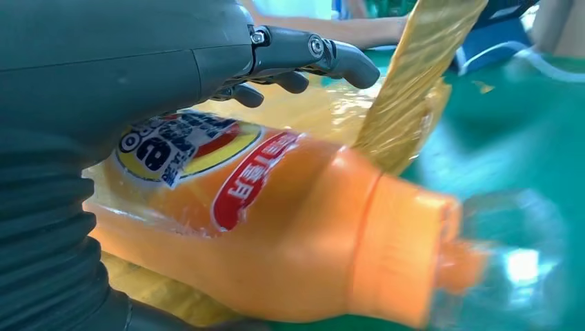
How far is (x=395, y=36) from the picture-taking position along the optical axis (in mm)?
539

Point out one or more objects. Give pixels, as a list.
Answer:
- clear cap (511, 269)

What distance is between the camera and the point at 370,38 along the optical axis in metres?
0.538
